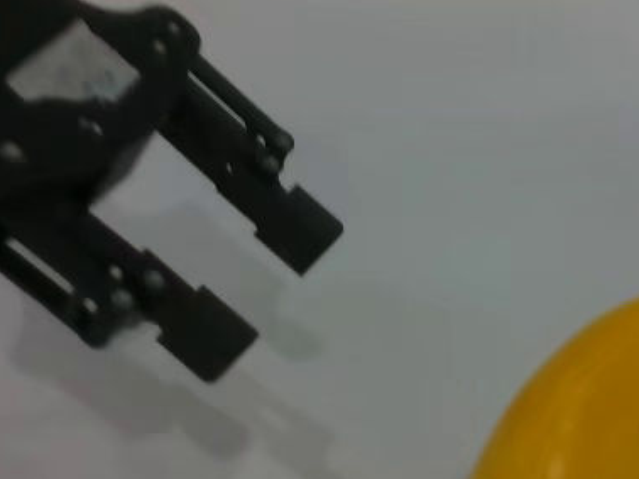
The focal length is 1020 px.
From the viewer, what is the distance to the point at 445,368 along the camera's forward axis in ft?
1.12

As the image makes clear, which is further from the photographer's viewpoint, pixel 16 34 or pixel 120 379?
pixel 120 379

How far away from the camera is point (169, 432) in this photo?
0.30 metres

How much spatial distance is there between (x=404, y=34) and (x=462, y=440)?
21.9cm

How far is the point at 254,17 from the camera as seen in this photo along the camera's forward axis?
1.493ft

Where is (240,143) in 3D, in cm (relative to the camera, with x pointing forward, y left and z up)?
(23.6, 1.8, 2.2)

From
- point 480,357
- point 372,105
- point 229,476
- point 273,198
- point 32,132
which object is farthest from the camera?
point 372,105

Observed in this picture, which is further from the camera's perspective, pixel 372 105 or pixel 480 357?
pixel 372 105

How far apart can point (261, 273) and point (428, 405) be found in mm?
73

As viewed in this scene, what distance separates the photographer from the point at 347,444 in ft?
1.02

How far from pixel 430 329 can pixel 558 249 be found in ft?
0.25

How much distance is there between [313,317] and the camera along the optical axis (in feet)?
1.12

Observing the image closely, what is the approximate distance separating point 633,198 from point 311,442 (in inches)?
7.79

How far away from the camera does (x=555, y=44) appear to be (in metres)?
0.50

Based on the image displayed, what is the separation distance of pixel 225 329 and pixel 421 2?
33.1 cm

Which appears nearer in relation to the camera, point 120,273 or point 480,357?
point 120,273

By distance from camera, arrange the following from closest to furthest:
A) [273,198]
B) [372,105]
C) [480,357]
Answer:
[273,198]
[480,357]
[372,105]

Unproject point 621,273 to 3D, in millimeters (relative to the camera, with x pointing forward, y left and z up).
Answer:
(397, -116, -13)

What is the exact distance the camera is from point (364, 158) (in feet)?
1.33

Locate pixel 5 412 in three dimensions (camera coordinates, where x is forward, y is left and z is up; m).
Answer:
(0.289, 0.089, -0.049)

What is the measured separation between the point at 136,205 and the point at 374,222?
0.09 metres

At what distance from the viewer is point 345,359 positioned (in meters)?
0.33

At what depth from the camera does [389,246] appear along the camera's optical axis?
1.230 ft
